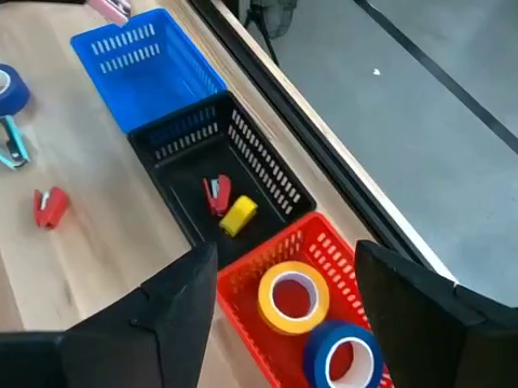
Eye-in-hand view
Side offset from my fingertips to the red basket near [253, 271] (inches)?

left by 0.5 inches

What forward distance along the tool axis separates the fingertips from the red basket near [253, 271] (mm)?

165 millimetres

